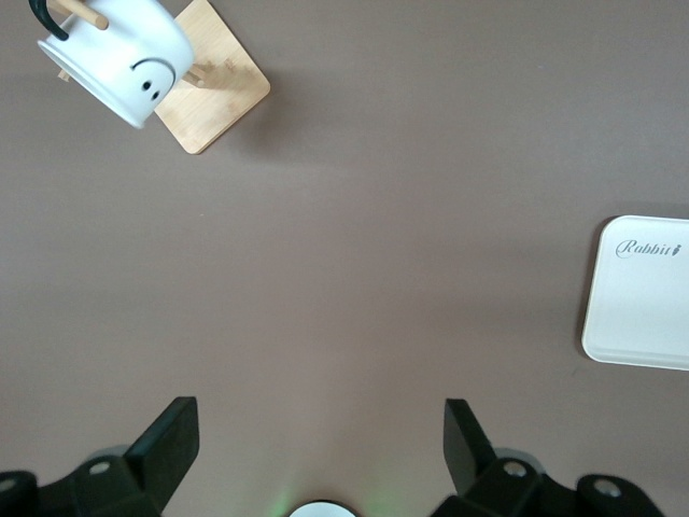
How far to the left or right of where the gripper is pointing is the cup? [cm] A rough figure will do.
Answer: 17 cm left or so.
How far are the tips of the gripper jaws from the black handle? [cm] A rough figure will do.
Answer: I'd put it at 36 cm.
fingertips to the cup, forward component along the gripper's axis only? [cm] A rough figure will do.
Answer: I'd say 19 cm.
